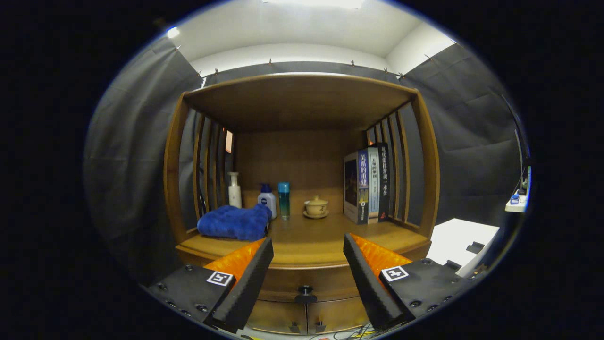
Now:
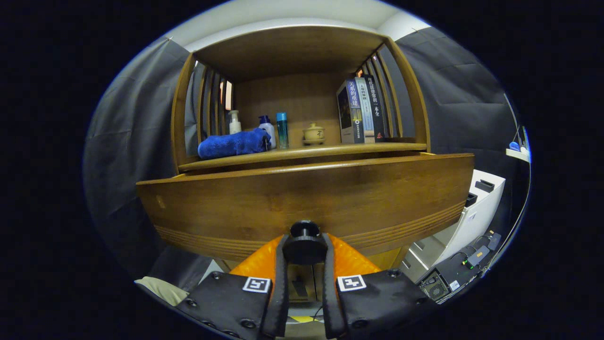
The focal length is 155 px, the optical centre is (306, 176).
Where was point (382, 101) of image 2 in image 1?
[393, 174]
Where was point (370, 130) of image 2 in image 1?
[374, 211]
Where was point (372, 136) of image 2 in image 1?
[375, 217]
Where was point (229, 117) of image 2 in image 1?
[228, 179]
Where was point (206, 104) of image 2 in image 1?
[202, 168]
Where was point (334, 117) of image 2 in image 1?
[338, 186]
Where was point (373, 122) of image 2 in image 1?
[379, 202]
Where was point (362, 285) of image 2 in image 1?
on the gripper
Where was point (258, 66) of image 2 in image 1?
[261, 120]
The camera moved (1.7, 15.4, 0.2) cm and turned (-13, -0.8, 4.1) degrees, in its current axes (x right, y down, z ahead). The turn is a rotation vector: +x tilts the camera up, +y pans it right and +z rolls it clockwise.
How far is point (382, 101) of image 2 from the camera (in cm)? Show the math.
In image 1: (393, 174)
Lens distortion: too large to triangulate
Estimated depth ≈ 35.5 cm
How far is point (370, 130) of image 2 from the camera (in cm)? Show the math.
In image 1: (374, 211)
Lens distortion: too large to triangulate
Estimated depth ≈ 39.3 cm
